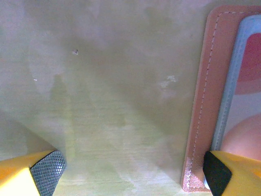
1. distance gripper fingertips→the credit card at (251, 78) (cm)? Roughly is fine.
About 7 cm
